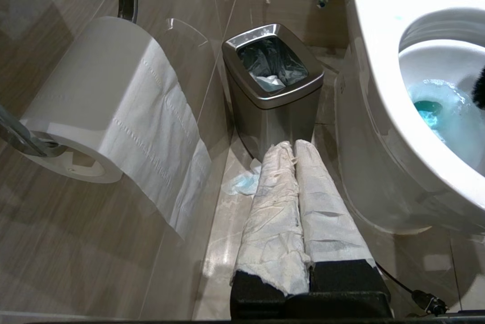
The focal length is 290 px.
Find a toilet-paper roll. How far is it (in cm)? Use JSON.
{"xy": [108, 107], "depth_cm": 18.4}
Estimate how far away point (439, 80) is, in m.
0.629
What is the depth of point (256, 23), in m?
1.064
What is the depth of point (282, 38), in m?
0.705
